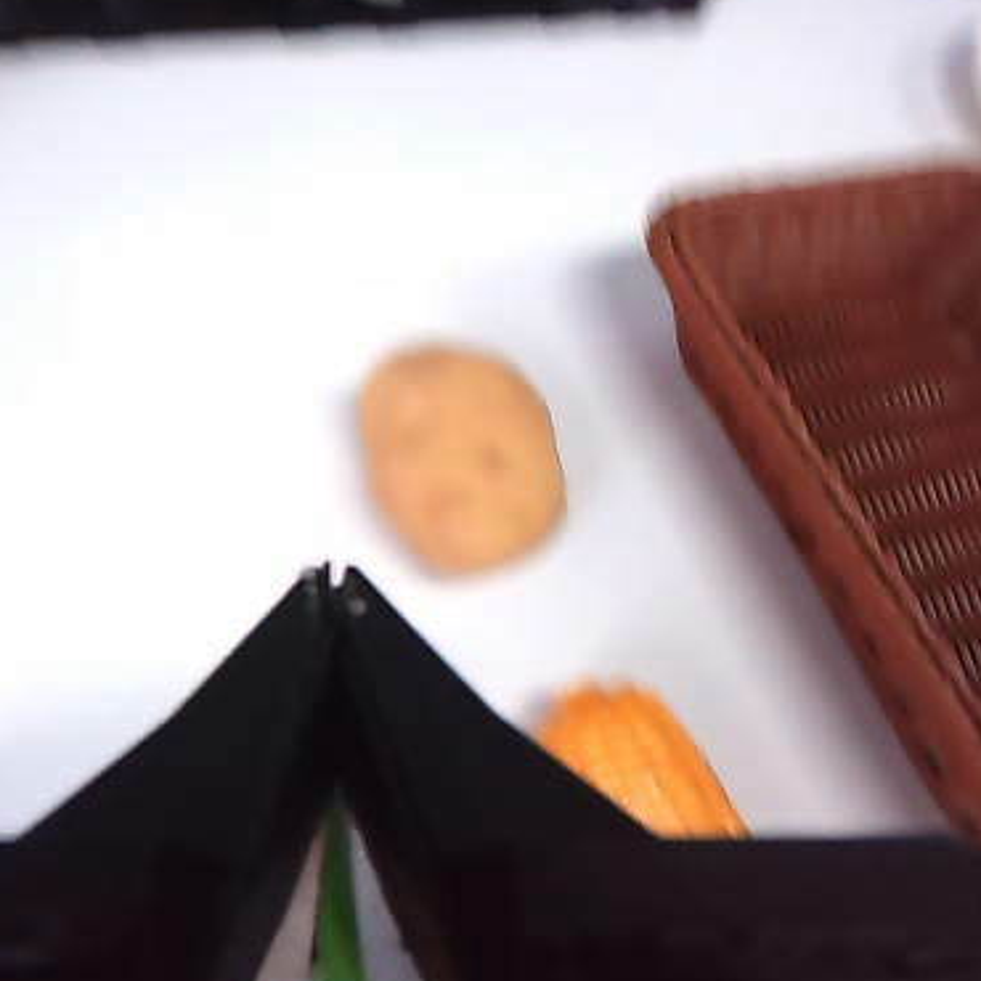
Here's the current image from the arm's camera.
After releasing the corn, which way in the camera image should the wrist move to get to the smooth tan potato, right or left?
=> left
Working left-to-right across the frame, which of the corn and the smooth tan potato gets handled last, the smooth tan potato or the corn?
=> the corn
